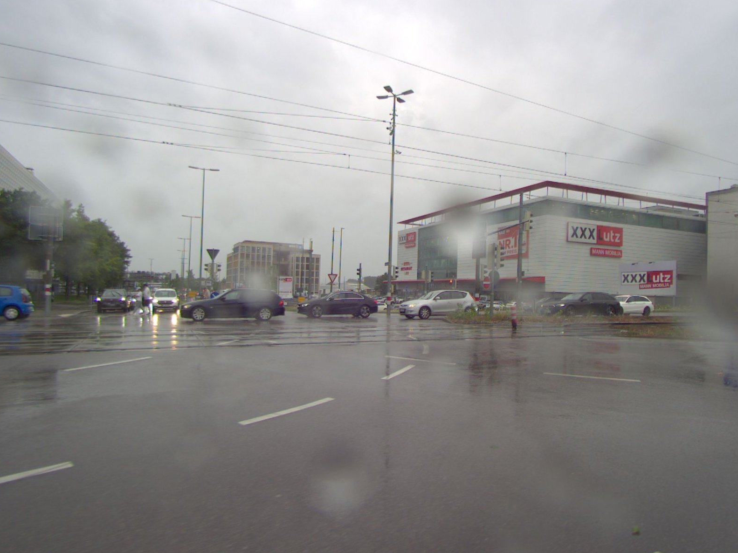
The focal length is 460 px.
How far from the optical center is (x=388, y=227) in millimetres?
30330

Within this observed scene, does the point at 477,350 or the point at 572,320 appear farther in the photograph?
the point at 477,350

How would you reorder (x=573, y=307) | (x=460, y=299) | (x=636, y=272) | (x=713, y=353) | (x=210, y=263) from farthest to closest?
1. (x=636, y=272)
2. (x=210, y=263)
3. (x=573, y=307)
4. (x=460, y=299)
5. (x=713, y=353)

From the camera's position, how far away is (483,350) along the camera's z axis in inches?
850

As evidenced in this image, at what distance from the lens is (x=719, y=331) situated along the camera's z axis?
14282 mm

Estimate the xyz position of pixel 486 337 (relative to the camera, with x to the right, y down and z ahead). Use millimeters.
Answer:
(5529, 2720, 21582)

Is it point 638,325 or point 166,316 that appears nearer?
point 638,325

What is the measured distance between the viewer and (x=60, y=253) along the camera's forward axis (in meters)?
45.3

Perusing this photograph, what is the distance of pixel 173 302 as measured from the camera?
107 ft

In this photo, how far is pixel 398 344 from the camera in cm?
1069

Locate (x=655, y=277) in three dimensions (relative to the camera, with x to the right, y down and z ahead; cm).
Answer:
(3742, 13, 6044)

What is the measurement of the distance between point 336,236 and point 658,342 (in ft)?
83.7

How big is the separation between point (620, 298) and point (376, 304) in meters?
14.8

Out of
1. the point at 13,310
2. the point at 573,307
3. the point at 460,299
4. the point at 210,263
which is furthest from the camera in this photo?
the point at 210,263

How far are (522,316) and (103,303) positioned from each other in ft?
89.4

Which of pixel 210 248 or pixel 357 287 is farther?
pixel 357 287

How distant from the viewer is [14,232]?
41414 millimetres

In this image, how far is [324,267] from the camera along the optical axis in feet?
122

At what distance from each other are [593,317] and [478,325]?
7.62 metres

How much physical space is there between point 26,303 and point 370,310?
16.1 m

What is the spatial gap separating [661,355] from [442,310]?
33.5 ft

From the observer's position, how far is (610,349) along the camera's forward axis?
35.5ft

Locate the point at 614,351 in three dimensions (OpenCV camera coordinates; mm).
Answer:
(5698, 1669, 10700)
